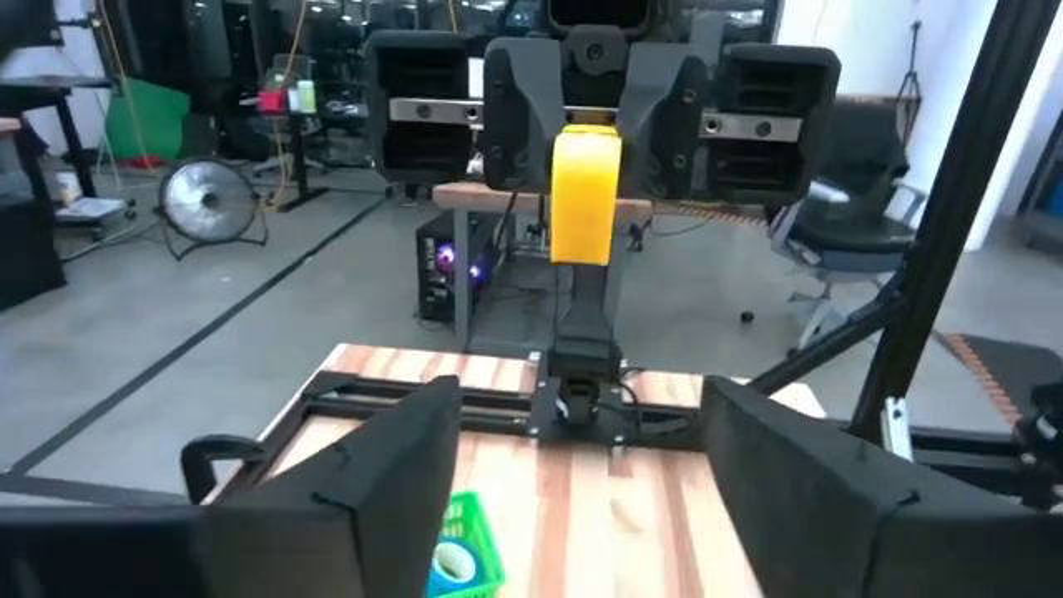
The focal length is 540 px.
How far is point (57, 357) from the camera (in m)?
2.37
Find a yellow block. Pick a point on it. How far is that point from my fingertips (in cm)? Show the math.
Where the fingertips would meet: pixel (584, 398), depth ≈ 11.0 cm
Yellow block: pixel (585, 196), depth ≈ 14.4 cm
Forward = object depth − fingertip depth = 14.4 − 11.0 = 3.4 cm
Right of the fingertips ≈ 0.3 cm
Down from the fingertips ≈ -4.8 cm
Total distance = √(forward² + right² + down²) = √(3.4² + 0.3² + (-4.8)²) = 5.9 cm
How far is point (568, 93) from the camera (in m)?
0.23
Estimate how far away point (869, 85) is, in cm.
446.1
